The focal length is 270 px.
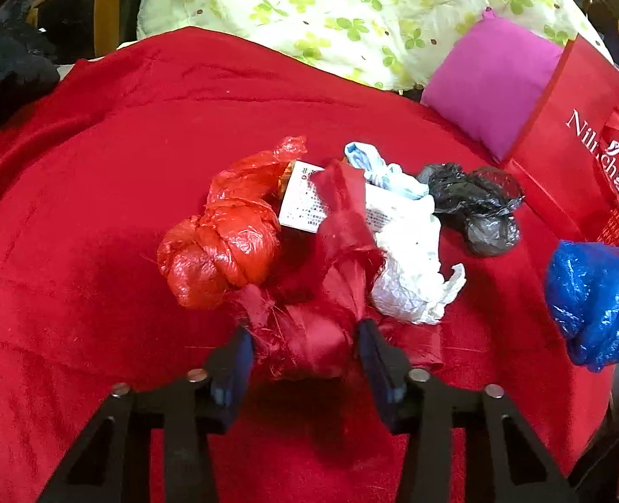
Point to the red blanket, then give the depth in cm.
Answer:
(90,221), 14.9 cm

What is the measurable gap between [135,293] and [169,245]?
0.141ft

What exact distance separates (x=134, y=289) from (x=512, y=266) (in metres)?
0.315

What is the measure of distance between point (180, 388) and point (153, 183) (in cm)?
18.1

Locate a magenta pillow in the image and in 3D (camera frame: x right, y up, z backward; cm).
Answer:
(490, 92), at (36.5, 32.1, -36.3)

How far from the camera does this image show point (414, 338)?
0.112 metres

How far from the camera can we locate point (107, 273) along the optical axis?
12.9 centimetres

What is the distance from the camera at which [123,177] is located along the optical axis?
7.24 inches

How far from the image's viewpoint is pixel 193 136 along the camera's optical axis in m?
0.239

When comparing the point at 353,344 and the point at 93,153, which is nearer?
the point at 353,344

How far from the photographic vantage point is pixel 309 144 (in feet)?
0.853

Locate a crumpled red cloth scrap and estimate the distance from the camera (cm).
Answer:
[331,298], 10.8 cm

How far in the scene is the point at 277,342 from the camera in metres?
0.097

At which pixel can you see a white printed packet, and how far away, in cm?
[305,204], 14.5 cm

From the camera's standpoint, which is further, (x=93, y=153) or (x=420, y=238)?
(x=93, y=153)

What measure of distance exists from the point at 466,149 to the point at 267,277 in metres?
0.428

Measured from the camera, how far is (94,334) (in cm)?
10.5

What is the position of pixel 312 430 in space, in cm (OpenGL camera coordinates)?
(0.2, -8.3, -10.3)

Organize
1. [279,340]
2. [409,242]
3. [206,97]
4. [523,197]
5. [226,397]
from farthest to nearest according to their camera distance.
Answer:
[206,97]
[523,197]
[409,242]
[279,340]
[226,397]

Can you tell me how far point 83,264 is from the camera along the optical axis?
128mm

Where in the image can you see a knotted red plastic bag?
(219,251)

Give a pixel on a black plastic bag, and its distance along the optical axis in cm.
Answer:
(481, 212), 16.8 cm

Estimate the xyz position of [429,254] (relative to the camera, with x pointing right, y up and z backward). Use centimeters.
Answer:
(6.5, -0.1, -13.2)
